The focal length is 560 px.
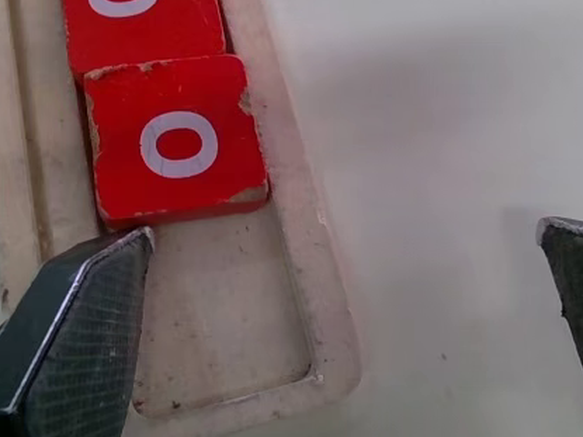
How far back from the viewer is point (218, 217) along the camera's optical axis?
10.6 cm

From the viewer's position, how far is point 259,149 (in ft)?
0.341

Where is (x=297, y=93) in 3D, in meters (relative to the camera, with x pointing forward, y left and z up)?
(0.119, -0.001, 0.027)

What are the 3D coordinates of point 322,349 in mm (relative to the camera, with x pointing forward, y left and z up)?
(99, -5, -23)

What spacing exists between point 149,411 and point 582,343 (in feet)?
0.241

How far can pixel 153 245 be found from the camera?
10.3cm

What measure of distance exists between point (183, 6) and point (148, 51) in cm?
1.3

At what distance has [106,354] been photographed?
0.252 feet

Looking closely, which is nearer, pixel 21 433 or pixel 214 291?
pixel 21 433

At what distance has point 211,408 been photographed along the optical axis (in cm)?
9.5

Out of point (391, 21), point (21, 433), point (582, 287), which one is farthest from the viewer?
point (391, 21)

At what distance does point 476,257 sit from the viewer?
11.2 cm

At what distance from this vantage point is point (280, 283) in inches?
4.09

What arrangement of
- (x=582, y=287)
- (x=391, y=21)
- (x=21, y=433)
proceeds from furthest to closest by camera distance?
(x=391, y=21) > (x=582, y=287) > (x=21, y=433)

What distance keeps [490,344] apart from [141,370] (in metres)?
0.065

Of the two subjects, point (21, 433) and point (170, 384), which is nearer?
point (21, 433)

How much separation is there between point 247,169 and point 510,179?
5.7 centimetres

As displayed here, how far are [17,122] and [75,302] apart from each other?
0.052 m

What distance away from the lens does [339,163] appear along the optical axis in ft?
0.377

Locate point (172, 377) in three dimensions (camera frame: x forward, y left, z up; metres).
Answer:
(0.096, 0.021, -0.027)

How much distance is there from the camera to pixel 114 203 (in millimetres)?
99

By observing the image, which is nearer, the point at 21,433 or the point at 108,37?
the point at 21,433

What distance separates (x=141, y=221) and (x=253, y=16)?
51 mm
